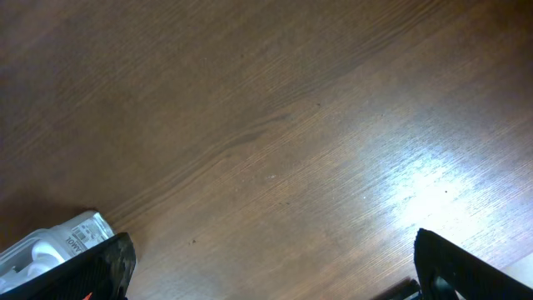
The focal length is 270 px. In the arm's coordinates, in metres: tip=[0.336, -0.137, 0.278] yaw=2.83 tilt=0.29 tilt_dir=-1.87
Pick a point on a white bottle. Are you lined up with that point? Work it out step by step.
White bottle: at (52, 245)
Spot straight below the gripper: (265, 144)
Offset right in the picture ≈ -0.240 m
Offset up in the picture ≈ -0.106 m
Picture right, in the arm's axes = (cos(yaw), sin(yaw)) = (cos(2.83), sin(2.83)) = (-0.952, 0.307)
Picture up, in the arm's axes = (-sin(yaw), cos(yaw)) = (-0.307, -0.952)
Move = offset right · picture right + offset up · picture up = -0.240 · (-0.952, 0.307) + (-0.106) · (-0.307, -0.952) = (0.261, 0.027) m
Goal = tip + move = (0.336, -0.137) + (0.261, 0.027) = (0.597, -0.110) m
Length of the move = √(0.261² + 0.027²) = 0.262 m
Lined up (within 0.02 m)? 0.262 ≥ 0.02, so no
